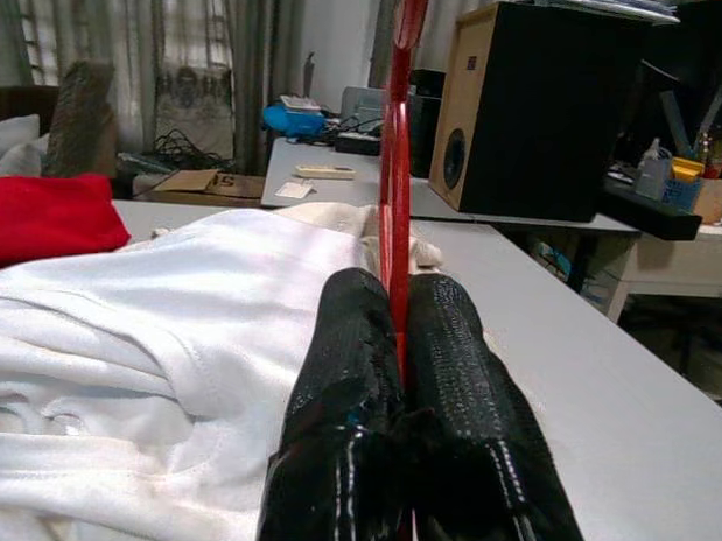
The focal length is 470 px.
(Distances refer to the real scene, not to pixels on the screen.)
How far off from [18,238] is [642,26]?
0.948 metres

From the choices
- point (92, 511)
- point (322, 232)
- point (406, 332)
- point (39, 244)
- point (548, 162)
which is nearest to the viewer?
point (406, 332)

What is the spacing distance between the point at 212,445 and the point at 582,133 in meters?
0.875

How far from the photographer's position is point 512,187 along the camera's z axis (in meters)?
0.869

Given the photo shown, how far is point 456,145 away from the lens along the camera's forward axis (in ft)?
3.036

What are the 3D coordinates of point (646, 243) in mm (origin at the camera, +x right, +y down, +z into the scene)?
(567, -55, 935)

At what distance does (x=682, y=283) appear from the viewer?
38.52 inches

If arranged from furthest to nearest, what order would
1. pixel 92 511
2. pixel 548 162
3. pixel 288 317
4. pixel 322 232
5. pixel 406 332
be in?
1. pixel 548 162
2. pixel 322 232
3. pixel 288 317
4. pixel 92 511
5. pixel 406 332

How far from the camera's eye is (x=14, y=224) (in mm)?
390

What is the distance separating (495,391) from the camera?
0.061m

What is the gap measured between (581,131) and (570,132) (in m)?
0.020

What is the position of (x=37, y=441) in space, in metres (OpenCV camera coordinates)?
(-0.107, 0.057, 0.156)

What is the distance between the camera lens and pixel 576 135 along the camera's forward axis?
2.787 ft

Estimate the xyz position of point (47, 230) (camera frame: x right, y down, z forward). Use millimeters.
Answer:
(-276, -35, 411)

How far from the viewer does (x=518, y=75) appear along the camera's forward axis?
31.47 inches

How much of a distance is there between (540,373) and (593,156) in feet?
2.045

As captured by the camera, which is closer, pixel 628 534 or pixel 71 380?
pixel 71 380

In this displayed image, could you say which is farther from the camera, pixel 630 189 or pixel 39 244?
pixel 630 189

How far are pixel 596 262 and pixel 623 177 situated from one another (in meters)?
0.213

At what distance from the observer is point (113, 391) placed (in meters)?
0.177

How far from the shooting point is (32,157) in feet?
4.512

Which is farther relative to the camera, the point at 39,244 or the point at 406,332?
the point at 39,244

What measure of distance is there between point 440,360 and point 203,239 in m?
0.165
